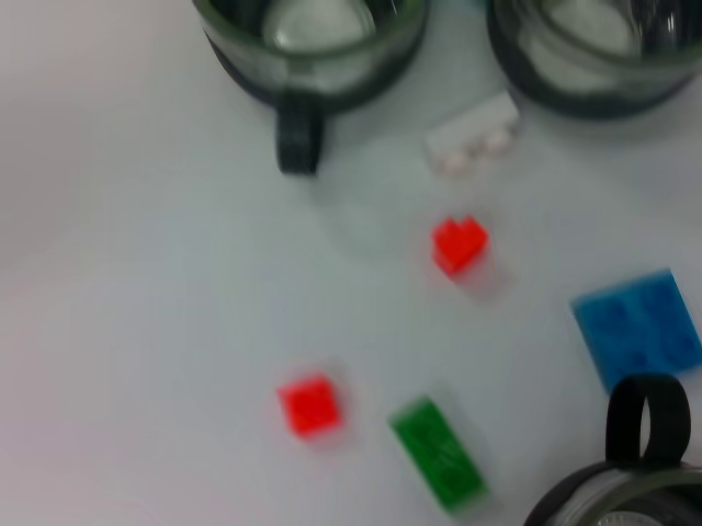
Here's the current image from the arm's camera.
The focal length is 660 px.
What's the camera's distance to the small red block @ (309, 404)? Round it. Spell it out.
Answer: Twenty-two centimetres
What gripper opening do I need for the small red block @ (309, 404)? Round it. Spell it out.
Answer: Two centimetres
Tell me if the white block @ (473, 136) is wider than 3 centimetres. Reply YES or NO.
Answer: NO
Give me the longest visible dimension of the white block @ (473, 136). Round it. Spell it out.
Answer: Four centimetres
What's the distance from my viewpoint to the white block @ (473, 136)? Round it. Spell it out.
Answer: Twenty-four centimetres
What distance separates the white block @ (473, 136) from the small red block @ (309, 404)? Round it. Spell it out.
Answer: Eleven centimetres
